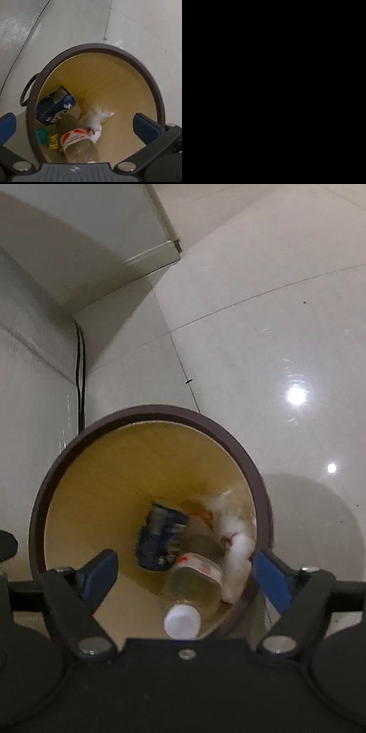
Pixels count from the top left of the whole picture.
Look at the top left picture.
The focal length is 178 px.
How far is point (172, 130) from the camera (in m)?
0.09
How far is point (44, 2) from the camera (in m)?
0.52
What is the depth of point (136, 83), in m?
0.34
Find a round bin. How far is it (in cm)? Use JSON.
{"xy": [156, 90], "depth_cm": 31.0}
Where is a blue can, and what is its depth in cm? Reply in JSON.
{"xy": [56, 108], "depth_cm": 41.0}
